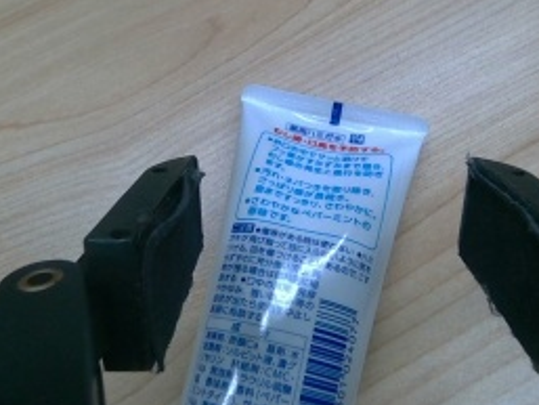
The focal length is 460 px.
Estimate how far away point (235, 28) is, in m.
0.173
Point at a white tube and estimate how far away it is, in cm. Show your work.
Position in the image: (307, 259)
Edges: (223, 250), (382, 282)
Span in the image = sqrt((382 - 223)^2 + (282 - 250)^2) = 162 px
Real span: about 4.4 cm
Distance = focal length * real span / span in the image = 460 * 4.4 / 162 = 12.5 cm
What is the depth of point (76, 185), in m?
0.157
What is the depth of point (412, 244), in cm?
14.3
